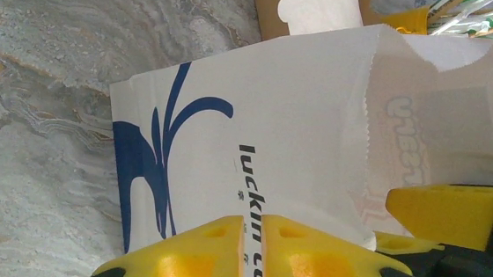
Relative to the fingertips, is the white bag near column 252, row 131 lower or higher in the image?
higher
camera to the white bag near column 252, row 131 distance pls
17.2 cm
